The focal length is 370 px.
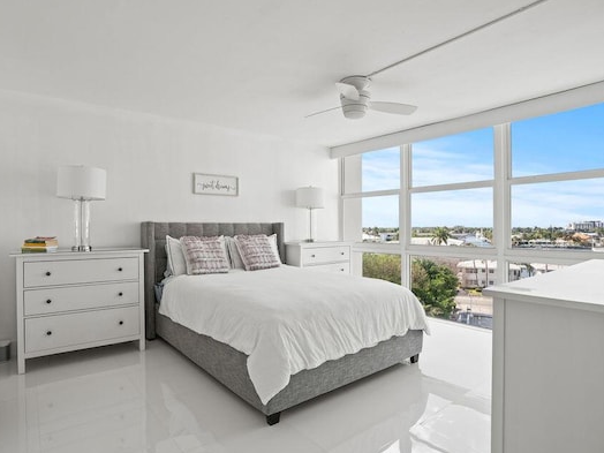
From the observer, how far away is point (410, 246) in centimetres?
494

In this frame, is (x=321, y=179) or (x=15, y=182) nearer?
(x=15, y=182)

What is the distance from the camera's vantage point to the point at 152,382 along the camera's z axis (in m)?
2.69

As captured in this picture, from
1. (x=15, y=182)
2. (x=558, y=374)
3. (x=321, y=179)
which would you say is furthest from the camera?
(x=321, y=179)

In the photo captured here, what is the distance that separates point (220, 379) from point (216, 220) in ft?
7.55

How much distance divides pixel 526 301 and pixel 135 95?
3.47m

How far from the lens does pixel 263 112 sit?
13.0 ft

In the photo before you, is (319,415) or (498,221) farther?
(498,221)

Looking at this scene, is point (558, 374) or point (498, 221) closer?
point (558, 374)

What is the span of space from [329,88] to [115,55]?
172 cm

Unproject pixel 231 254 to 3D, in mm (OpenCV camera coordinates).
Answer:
(-806, 314, 4145)

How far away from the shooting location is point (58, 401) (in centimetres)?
235

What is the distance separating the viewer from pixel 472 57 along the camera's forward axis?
277 centimetres

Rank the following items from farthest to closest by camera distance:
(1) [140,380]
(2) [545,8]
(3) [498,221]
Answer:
(3) [498,221] > (1) [140,380] > (2) [545,8]

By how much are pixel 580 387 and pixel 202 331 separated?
226cm

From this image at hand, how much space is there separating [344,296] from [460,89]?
2.17 meters

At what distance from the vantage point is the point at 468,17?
2.26 meters

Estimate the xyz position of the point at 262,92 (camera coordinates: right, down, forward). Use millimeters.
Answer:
(-370, -1219, 3402)

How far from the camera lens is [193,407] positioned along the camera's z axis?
91.4 inches

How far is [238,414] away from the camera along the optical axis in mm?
2263

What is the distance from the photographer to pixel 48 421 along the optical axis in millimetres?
2103

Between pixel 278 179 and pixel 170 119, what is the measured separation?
1638 mm

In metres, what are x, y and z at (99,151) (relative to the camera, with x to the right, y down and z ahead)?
(-2.07, -0.76, 3.68)
